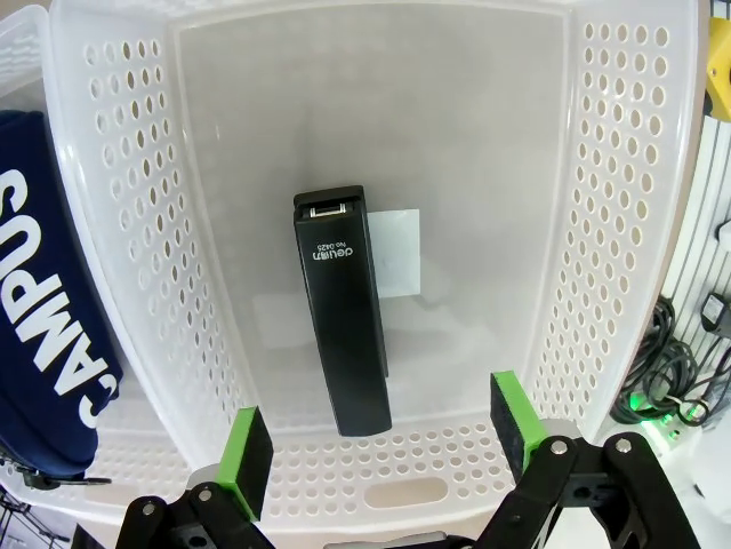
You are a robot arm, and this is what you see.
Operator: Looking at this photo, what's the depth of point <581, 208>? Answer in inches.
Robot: Roughly 7.3 in.
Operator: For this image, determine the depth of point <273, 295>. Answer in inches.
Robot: Looks like 8.6 in.
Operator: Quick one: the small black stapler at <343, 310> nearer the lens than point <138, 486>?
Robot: Yes.
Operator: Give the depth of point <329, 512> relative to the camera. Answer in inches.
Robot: Depth: 9.1 in.
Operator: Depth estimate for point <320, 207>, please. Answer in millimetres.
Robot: Maybe 175 mm.
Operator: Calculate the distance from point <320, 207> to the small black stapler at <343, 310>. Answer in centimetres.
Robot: That's roughly 4.5 cm.
